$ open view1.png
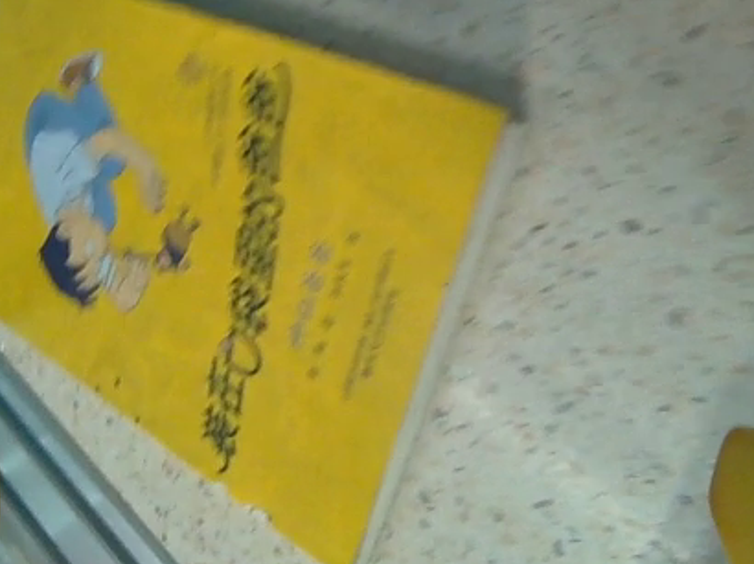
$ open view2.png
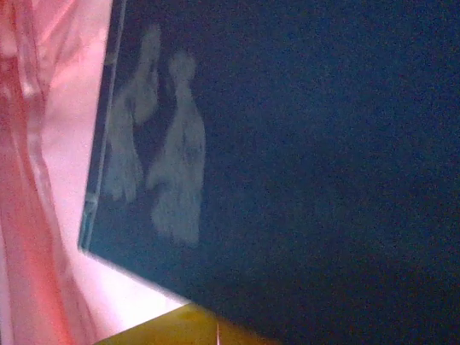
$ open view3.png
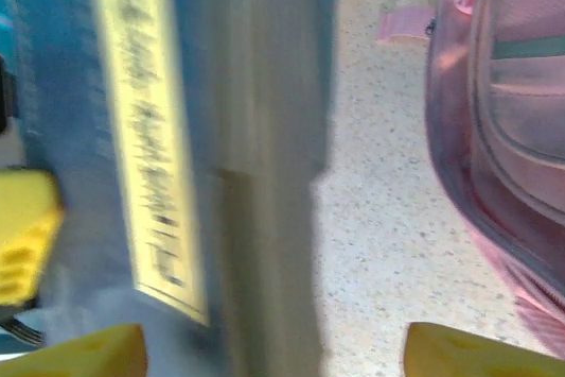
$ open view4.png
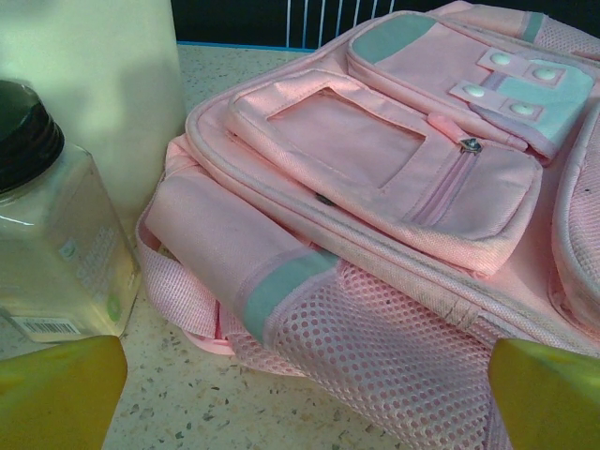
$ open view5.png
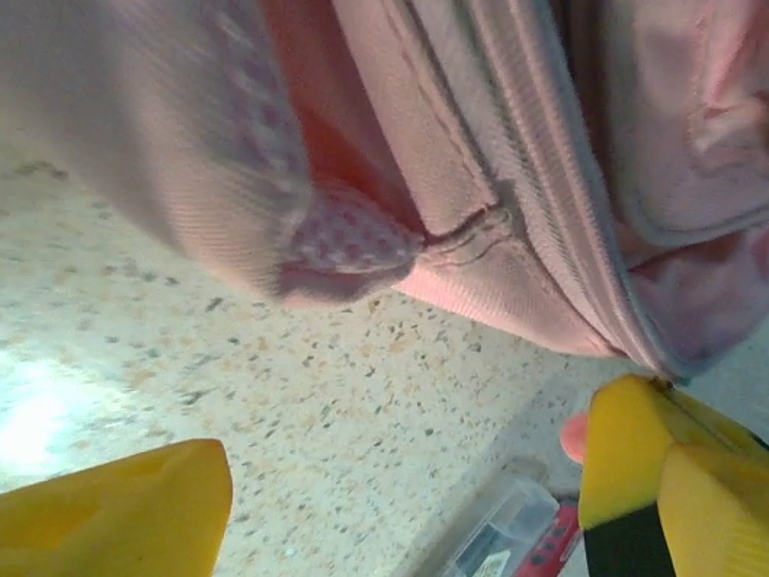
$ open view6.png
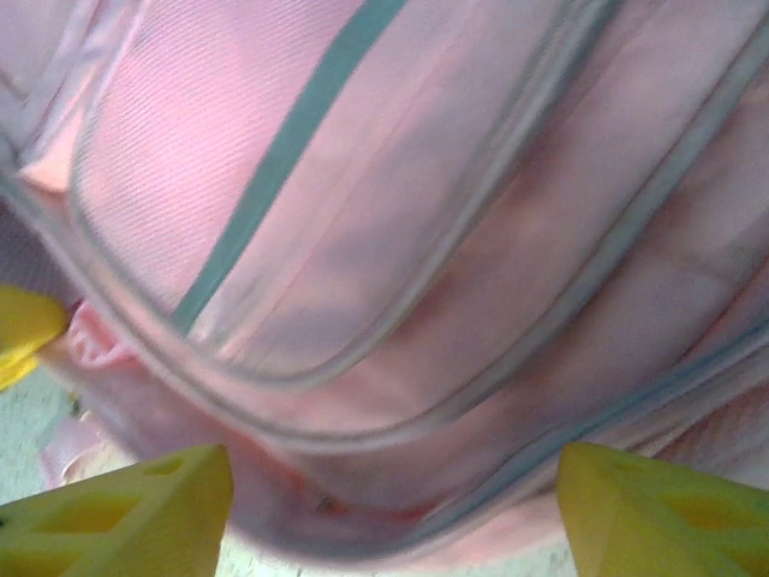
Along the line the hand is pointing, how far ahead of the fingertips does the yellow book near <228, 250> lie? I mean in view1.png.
12.9 cm

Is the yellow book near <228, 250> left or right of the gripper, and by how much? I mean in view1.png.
left: 3.7 cm

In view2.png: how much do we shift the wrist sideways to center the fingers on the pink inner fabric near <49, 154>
left: 10.4 cm

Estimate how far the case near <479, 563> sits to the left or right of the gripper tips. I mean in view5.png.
right: 1.6 cm

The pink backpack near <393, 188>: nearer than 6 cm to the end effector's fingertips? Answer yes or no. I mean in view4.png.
no

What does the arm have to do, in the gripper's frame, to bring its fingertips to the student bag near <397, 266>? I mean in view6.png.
right: 0.1 cm, up: 2.7 cm and forward: 3.9 cm

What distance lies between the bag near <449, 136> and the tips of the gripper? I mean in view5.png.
5.4 cm

